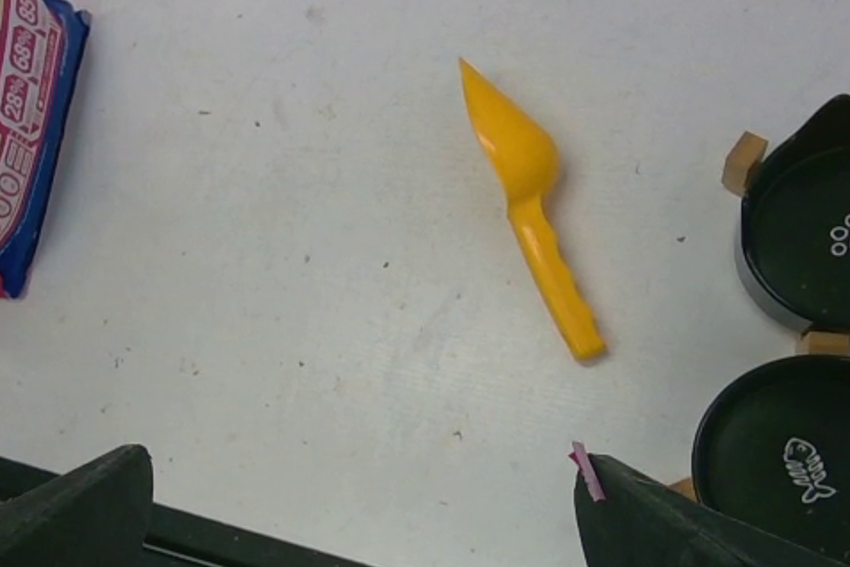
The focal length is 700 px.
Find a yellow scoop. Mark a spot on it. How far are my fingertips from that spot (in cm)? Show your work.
Where the fingertips would meet: pixel (364, 462), depth ≈ 14.9 cm
Yellow scoop: pixel (521, 152), depth ≈ 45.9 cm
Forward = object depth - fingertip depth = 45.9 - 14.9 = 31.0 cm
Right of the fingertips ≈ 9.7 cm
Down from the fingertips ≈ -16.4 cm
Distance = sqrt(forward^2 + right^2 + down^2) = sqrt(31.0^2 + 9.7^2 + (-16.4)^2) = 36.4 cm
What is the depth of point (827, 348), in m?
0.391
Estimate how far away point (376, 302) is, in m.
0.540
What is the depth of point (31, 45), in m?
0.628
